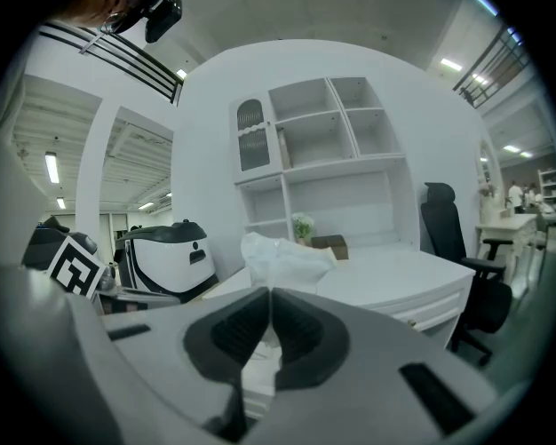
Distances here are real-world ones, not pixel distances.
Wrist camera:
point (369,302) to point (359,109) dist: 92.2cm
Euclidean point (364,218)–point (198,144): 160.9cm
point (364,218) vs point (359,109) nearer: point (359,109)
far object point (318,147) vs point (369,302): point (318,147)
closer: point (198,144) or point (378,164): point (378,164)
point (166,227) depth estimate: 63.4cm
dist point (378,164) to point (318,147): 41.2cm
